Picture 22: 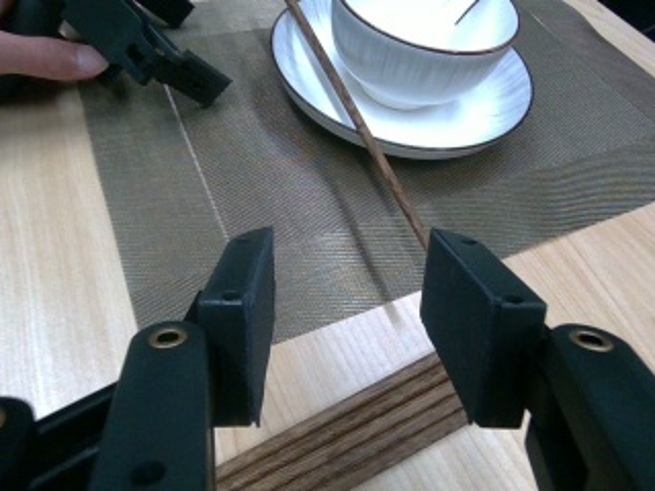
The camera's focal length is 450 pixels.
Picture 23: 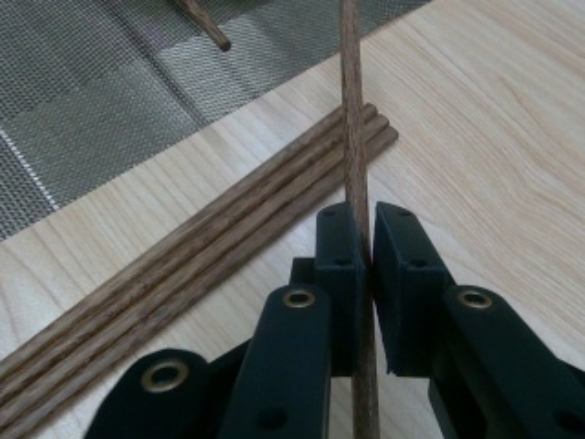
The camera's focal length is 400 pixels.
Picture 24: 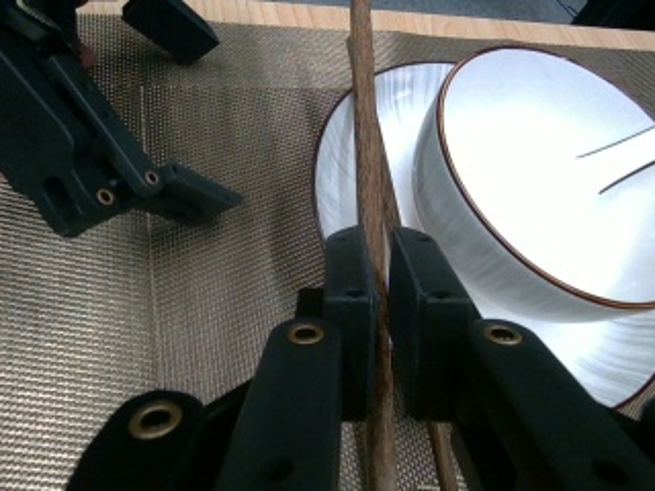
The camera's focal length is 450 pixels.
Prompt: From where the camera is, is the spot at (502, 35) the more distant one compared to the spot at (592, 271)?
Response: Yep.

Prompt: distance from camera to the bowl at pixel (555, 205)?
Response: About 188 millimeters.

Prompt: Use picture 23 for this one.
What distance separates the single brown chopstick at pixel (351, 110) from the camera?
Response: About 125 millimeters.

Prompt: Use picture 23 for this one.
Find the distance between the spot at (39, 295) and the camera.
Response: About 139 millimeters.

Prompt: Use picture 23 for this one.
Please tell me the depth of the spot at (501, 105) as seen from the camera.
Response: About 190 millimeters.

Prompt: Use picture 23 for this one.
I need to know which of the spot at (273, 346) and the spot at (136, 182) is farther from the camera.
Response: The spot at (136, 182).

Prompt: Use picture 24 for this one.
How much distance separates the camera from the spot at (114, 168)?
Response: About 142 millimeters.

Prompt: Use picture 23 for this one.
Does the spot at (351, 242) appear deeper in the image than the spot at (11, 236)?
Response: Nope.

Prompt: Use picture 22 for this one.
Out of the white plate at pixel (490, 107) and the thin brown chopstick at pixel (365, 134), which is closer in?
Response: The thin brown chopstick.

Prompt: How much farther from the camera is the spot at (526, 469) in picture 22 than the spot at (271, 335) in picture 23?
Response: 135 millimeters.

